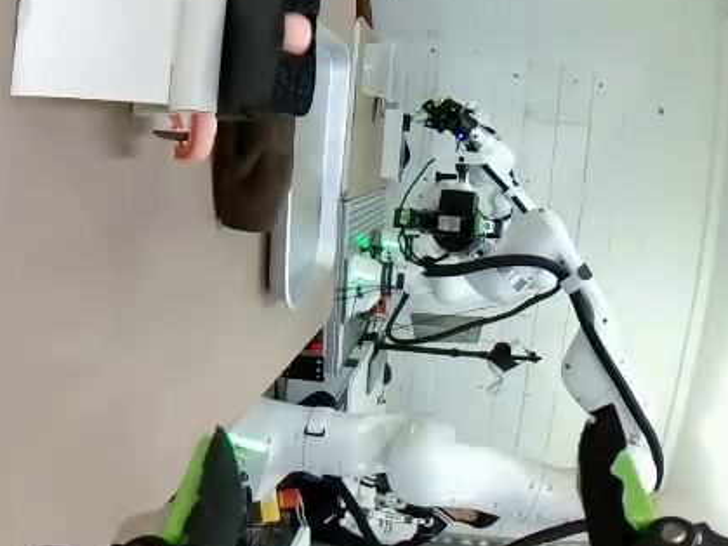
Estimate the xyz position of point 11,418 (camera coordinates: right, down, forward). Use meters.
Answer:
(-0.193, 0.083, 0.305)

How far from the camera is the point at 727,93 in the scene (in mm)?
3368

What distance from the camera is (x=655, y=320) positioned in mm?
3712

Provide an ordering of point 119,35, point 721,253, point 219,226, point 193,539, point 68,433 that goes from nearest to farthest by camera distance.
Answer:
point 193,539 < point 119,35 < point 68,433 < point 219,226 < point 721,253

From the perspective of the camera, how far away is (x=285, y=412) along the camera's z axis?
3.396ft

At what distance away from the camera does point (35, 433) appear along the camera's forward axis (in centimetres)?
32.9

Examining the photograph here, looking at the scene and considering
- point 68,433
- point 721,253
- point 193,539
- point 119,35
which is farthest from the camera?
point 721,253

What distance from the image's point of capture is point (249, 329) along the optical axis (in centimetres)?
70.3

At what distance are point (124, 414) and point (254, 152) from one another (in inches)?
10.33

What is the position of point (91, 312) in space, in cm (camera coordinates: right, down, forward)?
(-17.5, 2.7, 38.1)

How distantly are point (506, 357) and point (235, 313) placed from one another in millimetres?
2121

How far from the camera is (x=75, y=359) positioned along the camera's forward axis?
0.367m

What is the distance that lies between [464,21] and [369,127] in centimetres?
181.2

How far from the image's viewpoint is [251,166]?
569 mm

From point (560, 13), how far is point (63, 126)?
151.24 inches

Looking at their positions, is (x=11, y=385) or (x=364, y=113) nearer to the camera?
(x=11, y=385)

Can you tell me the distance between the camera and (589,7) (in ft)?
11.522

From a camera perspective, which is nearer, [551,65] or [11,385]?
[11,385]

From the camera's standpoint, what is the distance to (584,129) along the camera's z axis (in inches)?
144.31

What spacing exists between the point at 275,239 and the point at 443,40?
3.442 meters

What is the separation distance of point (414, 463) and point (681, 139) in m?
3.394

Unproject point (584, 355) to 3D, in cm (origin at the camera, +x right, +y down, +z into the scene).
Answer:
(34.3, 13.1, 93.9)

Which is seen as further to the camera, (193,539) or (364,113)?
(364,113)
